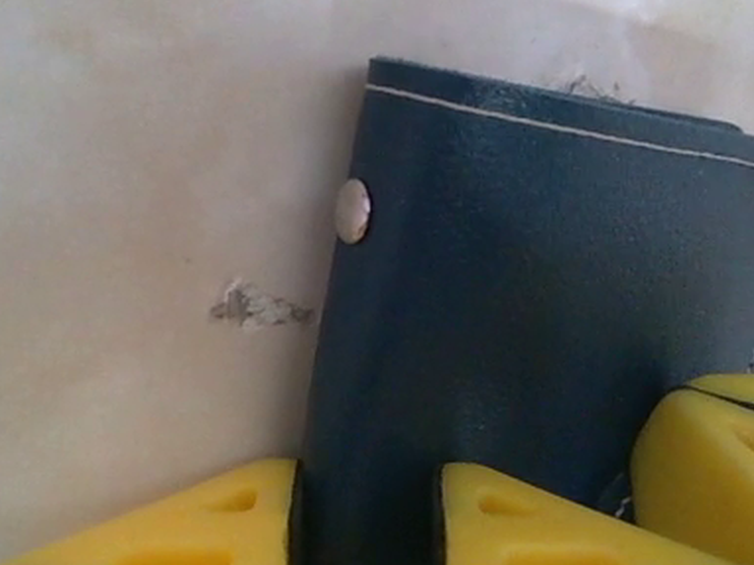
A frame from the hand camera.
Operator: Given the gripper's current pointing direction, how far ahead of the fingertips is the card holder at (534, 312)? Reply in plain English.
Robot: Around 0.5 cm to go.
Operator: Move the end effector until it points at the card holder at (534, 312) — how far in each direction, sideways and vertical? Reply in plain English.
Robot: It needs 1.9 cm right and 2.4 cm up.
